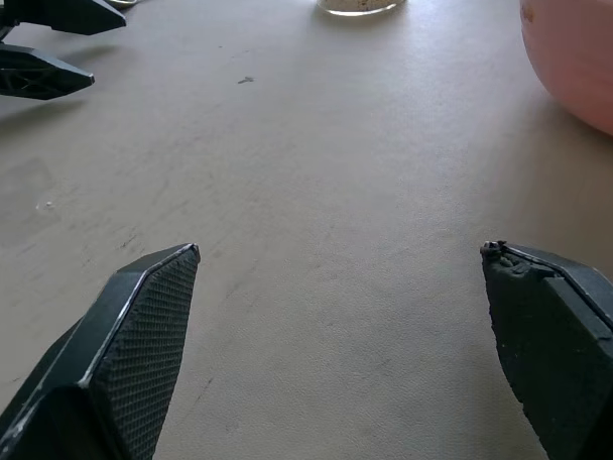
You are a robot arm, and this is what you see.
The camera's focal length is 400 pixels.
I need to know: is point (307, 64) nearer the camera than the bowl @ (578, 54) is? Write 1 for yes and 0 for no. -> 0
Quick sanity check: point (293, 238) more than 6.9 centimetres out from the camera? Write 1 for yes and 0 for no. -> 1
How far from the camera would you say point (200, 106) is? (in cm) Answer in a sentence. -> From the viewpoint of this photo, point (200, 106) is 20.9 centimetres away.
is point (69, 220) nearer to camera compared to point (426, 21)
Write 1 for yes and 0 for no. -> 1
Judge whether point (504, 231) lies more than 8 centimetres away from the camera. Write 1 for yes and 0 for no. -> 1
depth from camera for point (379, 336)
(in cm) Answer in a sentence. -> The image puts point (379, 336) at a depth of 11.2 centimetres.
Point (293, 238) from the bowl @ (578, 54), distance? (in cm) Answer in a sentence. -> distance from point (293, 238) to the bowl @ (578, 54) is roughly 10.6 centimetres
